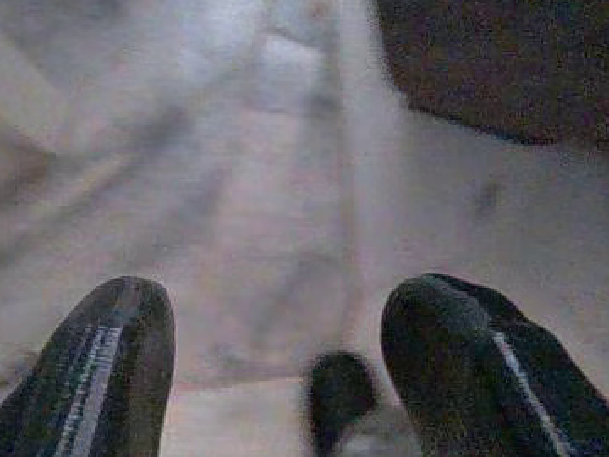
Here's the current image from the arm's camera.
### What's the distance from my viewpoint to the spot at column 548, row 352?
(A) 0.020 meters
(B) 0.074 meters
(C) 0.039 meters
(B) 0.074 meters

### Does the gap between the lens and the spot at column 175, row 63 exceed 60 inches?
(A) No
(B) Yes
(A) No

